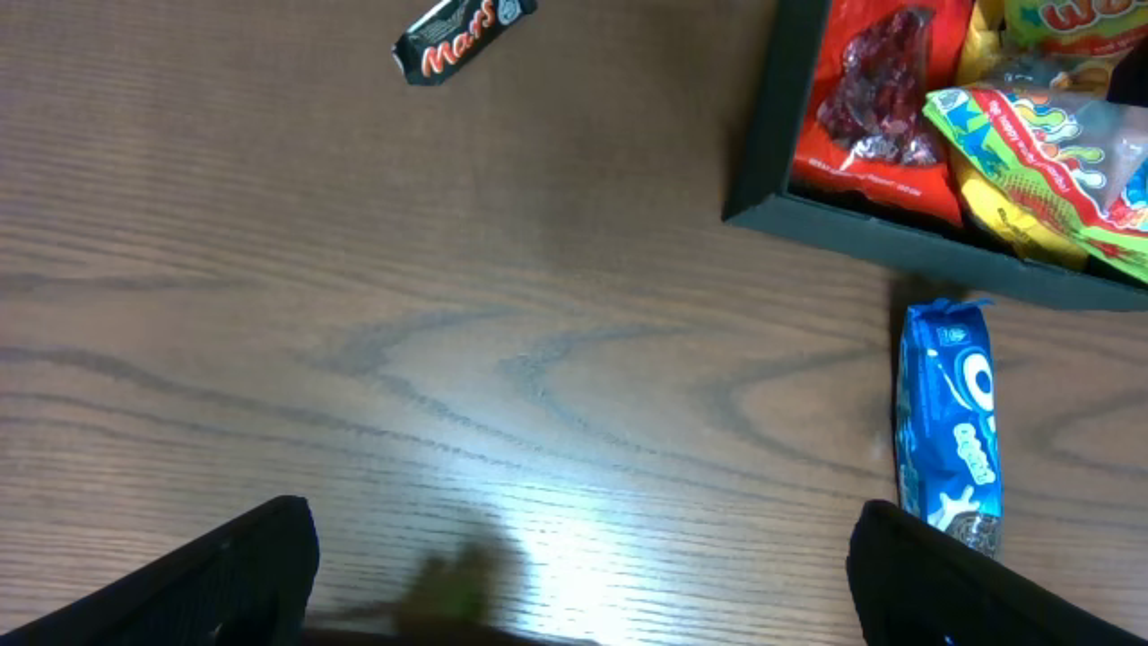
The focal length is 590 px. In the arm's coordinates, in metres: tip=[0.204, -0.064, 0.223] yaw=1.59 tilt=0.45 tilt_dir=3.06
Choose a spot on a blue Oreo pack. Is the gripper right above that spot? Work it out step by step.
Blue Oreo pack: pixel (946, 422)
Going straight down, the gripper lands at: (556, 381)
Error right in the image ≈ 0.201 m
Error up in the image ≈ -0.017 m
Image right, in the arm's axes = (cos(yaw), sin(yaw)) = (cos(1.59), sin(1.59)) = (-0.019, 1.000)
Image up, in the arm's axes = (-sin(yaw), cos(yaw)) = (-1.000, -0.019)
Move = error right * image right + error up * image up = 0.201 * (-0.019, 1.000) + (-0.017) * (-1.000, -0.019) = (0.013, 0.201) m
Target = tip + move = (0.204, -0.064) + (0.013, 0.201) = (0.217, 0.137) m
Distance to move = sqrt(0.013^2 + 0.201^2) = 0.201 m
Lined up (within 0.02 m)? 0.201 >= 0.02, so no
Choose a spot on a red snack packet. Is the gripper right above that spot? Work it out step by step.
Red snack packet: pixel (870, 146)
Going straight down, the gripper lands at: (556, 381)
Error right in the image ≈ 0.156 m
Error up in the image ≈ 0.122 m
Image right, in the arm's axes = (cos(yaw), sin(yaw)) = (cos(1.59), sin(1.59)) = (-0.019, 1.000)
Image up, in the arm's axes = (-sin(yaw), cos(yaw)) = (-1.000, -0.019)
Move = error right * image right + error up * image up = 0.156 * (-0.019, 1.000) + 0.122 * (-1.000, -0.019) = (-0.125, 0.154) m
Target = tip + move = (0.204, -0.064) + (-0.125, 0.154) = (0.079, 0.090) m
Distance to move = sqrt((-0.125)^2 + 0.154^2) = 0.198 m
Lined up (within 0.02 m)? 0.198 >= 0.02, so no
